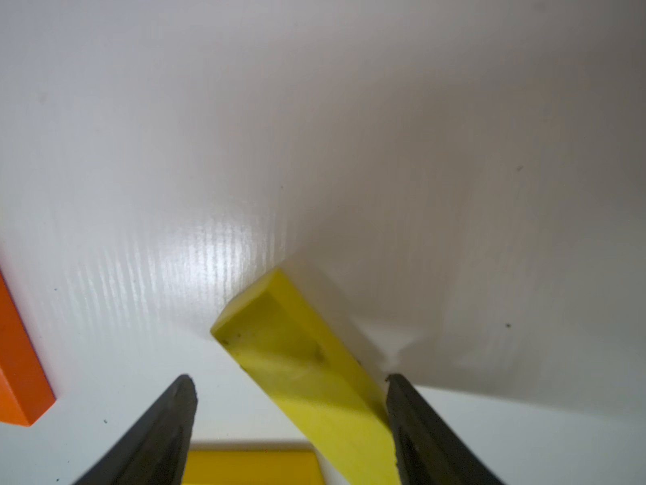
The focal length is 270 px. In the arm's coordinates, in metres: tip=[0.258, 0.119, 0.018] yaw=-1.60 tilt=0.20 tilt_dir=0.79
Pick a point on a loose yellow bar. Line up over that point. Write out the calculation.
Loose yellow bar: pixel (295, 361)
Spot straight below the gripper: (288, 391)
Offset right in the picture ~ 0.003 m
Offset up in the picture ~ 0.013 m
Picture right, in the arm's axes = (cos(yaw), sin(yaw)) = (cos(-1.60), sin(-1.60)) = (-0.029, -1.000)
Picture up, in the arm's axes = (-sin(yaw), cos(yaw)) = (1.000, -0.029)
Move = offset right * picture right + offset up * picture up = 0.003 * (-0.029, -1.000) + 0.013 * (1.000, -0.029) = (0.013, -0.003) m
Target = tip + move = (0.258, 0.119) + (0.013, -0.003) = (0.271, 0.116) m
Length of the move = sqrt(0.013**2 + (-0.003)**2) = 0.013 m
Lined up already (within 0.02 m)? 0.013 < 0.02, so yes
